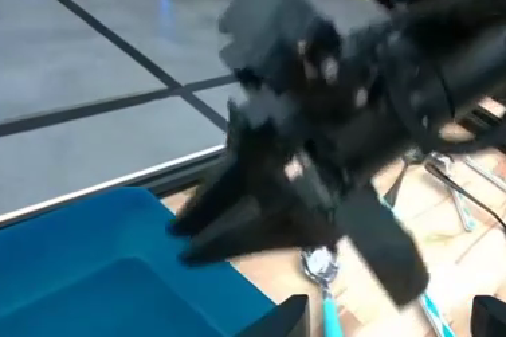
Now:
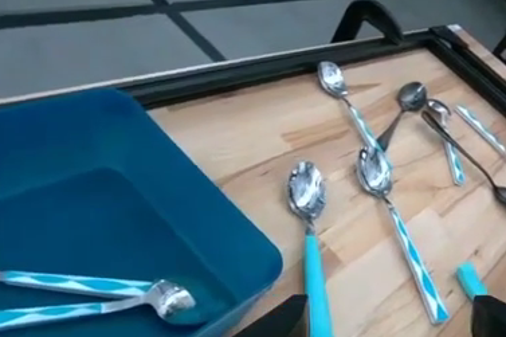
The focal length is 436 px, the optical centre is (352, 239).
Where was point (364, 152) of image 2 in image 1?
hidden
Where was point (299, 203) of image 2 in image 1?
[314, 269]
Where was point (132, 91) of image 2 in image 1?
[147, 184]
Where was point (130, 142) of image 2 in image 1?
[151, 232]
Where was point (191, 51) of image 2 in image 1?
[207, 129]
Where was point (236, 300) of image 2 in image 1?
out of view
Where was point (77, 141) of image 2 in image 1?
[102, 237]
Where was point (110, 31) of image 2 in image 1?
[130, 118]
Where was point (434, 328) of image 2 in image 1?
out of view
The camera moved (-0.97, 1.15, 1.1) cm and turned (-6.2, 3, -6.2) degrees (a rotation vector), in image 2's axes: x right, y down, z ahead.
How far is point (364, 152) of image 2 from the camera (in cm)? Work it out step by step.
Same point in image 1: hidden, so can't triangulate
Estimated depth ≈ 46.9 cm
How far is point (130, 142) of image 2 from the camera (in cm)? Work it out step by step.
Same point in image 1: (151, 232)
Lens distortion: small
With the camera's turn undone = (151, 232) rotated by (6.2, -3, 6.2) degrees = (125, 160)
Disparity in y = 160 - 142 = 18 px
Pixels from centre = 160 - 239 = -79 px
Depth = (focal length * move down - pixels from centre * move ahead) / disparity = (436 * 1.15 - (-79) * 1.1) / 18 = (501.4 - (-86.9)) / 18 = 588.3 / 18 = 32.7 cm
